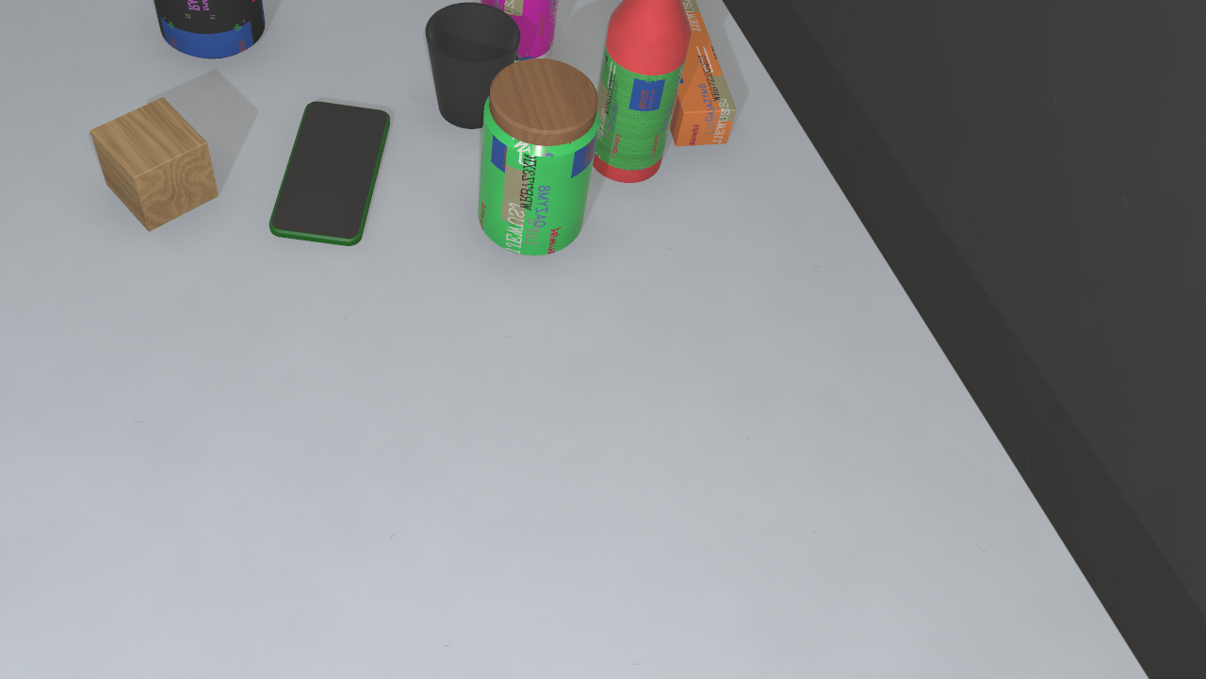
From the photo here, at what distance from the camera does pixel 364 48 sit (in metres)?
1.009

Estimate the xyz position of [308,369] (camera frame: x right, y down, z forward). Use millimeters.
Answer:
(-203, 20, 816)

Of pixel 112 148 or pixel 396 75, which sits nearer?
pixel 112 148

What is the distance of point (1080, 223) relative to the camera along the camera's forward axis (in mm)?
1006

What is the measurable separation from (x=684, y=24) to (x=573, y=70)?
0.091 meters

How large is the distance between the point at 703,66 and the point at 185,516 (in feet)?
1.788

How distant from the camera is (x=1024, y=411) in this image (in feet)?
3.721

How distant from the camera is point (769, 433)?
2.731ft

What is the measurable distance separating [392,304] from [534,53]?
0.908 feet

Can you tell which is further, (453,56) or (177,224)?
(453,56)

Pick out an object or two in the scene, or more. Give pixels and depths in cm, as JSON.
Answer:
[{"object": "jar", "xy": [537, 156], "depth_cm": 80.6}, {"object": "cube", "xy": [155, 163], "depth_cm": 83.0}]

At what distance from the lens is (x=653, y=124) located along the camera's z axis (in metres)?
0.907

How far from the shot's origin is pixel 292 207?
0.887 meters

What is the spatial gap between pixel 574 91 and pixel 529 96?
0.106 ft

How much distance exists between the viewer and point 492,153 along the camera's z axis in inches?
32.55

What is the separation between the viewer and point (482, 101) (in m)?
0.940

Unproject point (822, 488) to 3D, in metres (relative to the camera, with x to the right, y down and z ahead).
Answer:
(0.150, 0.103, 0.811)

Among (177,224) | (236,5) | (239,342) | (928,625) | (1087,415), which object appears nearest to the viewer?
(928,625)
